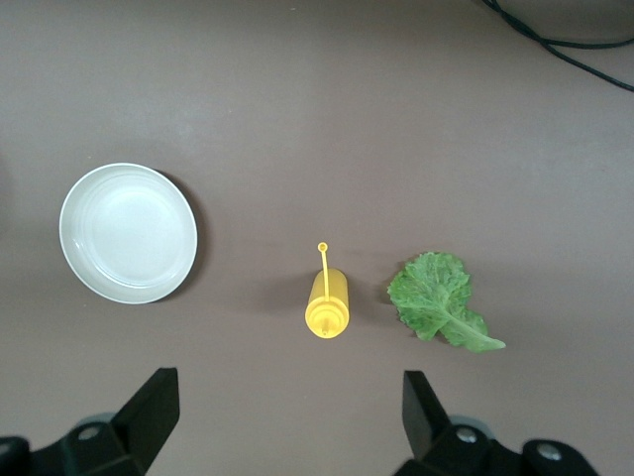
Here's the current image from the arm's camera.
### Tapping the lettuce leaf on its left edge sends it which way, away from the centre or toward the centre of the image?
away from the centre

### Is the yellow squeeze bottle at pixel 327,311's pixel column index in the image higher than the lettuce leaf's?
no

